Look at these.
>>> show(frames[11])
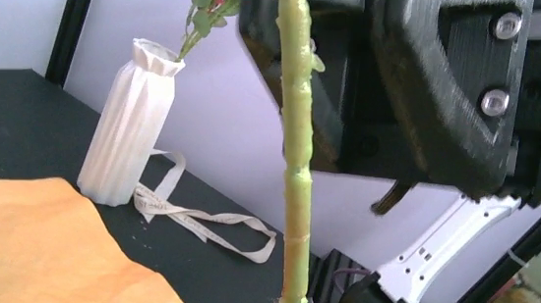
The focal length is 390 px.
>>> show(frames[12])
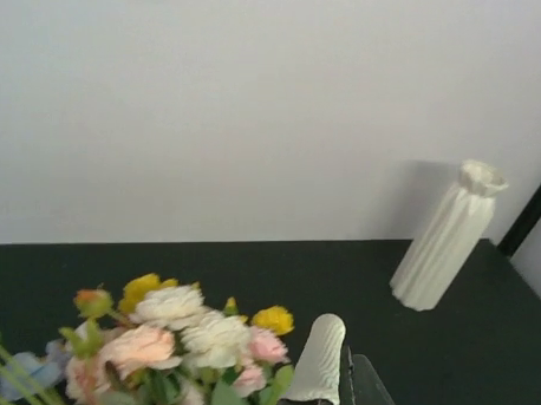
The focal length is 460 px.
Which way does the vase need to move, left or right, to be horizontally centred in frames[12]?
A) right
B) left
B

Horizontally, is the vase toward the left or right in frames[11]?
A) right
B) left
B

